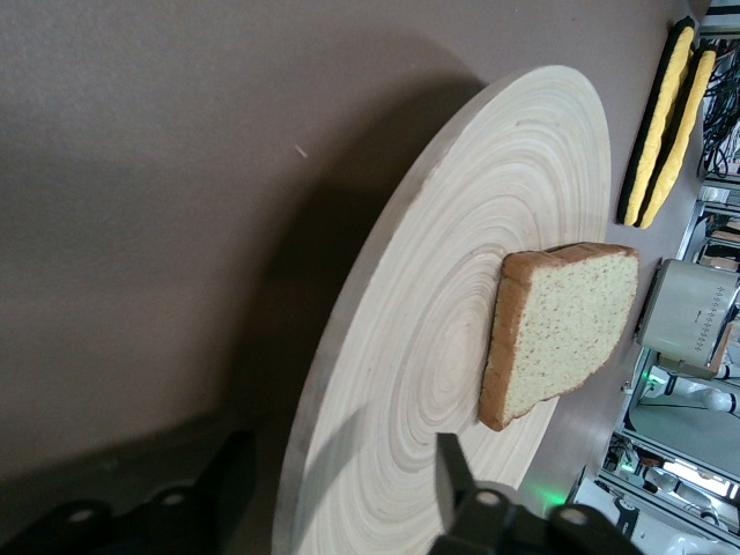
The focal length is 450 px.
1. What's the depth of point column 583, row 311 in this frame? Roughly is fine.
about 0.29 meters
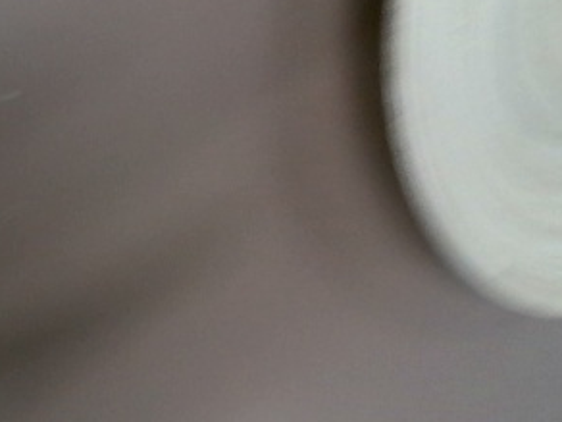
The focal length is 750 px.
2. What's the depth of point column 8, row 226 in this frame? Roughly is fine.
about 0.27 meters
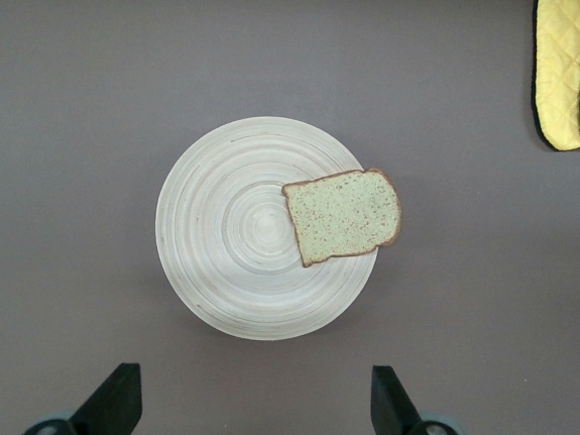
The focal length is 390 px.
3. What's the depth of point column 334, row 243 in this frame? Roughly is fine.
about 0.52 meters
